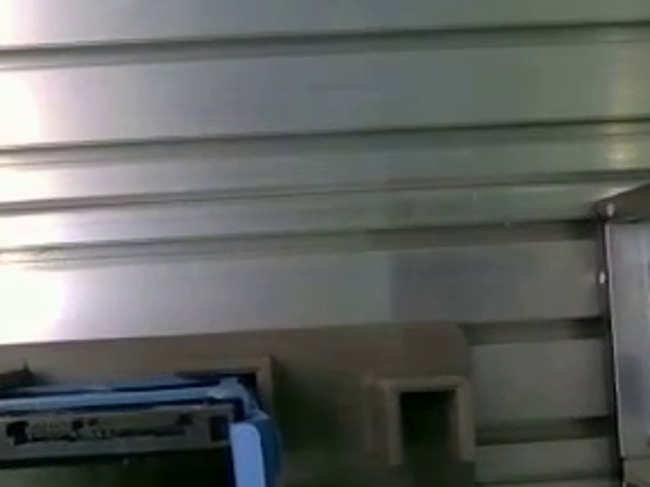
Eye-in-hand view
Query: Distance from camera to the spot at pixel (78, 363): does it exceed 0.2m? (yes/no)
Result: yes
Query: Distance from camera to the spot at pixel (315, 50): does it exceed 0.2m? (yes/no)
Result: yes
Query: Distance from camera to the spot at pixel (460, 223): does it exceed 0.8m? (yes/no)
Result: no
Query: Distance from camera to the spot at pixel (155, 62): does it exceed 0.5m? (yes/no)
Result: no
